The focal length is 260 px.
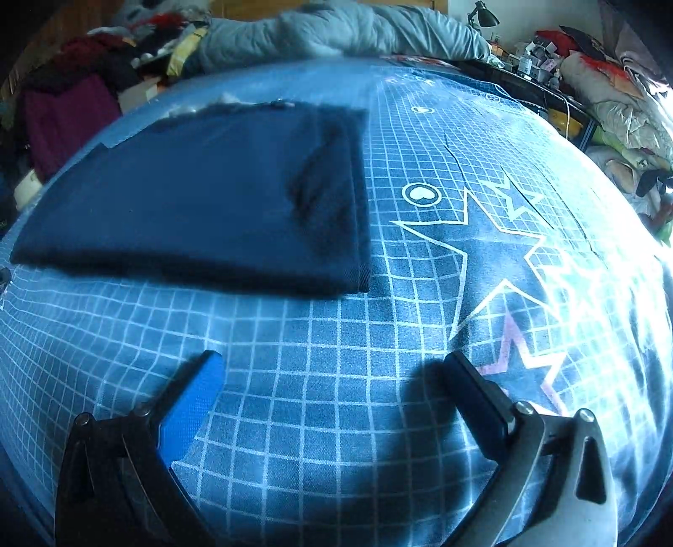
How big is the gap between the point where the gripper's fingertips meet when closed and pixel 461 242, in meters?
0.102

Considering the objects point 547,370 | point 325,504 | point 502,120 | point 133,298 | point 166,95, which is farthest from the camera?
point 166,95

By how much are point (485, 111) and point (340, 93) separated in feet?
0.893

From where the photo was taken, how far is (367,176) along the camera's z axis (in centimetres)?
18.9

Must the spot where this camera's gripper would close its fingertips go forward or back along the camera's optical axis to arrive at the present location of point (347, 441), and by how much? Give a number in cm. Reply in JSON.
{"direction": "back", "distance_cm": 3.8}

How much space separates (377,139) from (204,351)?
0.241 meters

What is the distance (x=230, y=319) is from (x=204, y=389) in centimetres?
4.2

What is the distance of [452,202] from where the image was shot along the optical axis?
17.0 centimetres

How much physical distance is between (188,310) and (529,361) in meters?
0.184

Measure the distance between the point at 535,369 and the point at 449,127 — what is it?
0.996 feet

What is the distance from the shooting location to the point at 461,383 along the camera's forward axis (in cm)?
8.9

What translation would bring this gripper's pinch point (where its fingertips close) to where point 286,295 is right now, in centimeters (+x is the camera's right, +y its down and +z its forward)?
(-2.6, -3.0, 0.2)

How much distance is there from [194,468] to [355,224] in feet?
0.497

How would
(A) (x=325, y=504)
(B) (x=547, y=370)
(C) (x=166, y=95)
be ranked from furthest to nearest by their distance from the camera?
(C) (x=166, y=95) → (B) (x=547, y=370) → (A) (x=325, y=504)

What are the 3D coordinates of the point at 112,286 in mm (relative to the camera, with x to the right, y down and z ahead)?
(-146, 2, 125)

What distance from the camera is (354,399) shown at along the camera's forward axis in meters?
0.102

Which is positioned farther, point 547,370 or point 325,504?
point 547,370

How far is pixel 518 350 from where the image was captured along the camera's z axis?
109 mm

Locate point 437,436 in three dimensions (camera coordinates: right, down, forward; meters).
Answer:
(0.044, 0.065, 0.091)

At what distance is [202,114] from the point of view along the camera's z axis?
0.816 feet

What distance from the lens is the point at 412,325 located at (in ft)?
0.405

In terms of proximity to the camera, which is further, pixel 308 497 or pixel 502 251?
pixel 502 251

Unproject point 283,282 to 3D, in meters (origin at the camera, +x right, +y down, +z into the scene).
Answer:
(-0.025, -0.001, 0.128)

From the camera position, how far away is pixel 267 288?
0.133 metres

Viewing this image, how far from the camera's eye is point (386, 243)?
150 millimetres

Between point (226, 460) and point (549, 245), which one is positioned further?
point (549, 245)

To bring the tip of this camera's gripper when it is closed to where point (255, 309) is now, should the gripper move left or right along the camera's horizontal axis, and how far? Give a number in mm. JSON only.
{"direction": "left", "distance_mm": 40}
